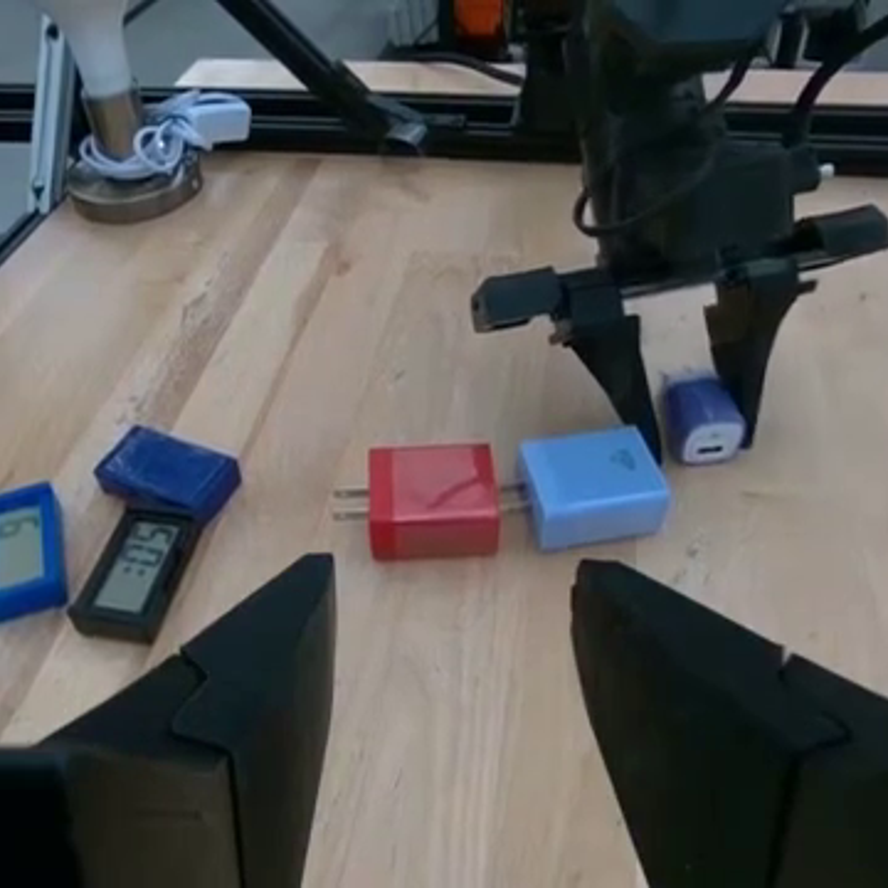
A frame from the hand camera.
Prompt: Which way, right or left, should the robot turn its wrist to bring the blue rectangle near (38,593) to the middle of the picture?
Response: left

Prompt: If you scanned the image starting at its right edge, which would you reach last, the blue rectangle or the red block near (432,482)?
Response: the blue rectangle

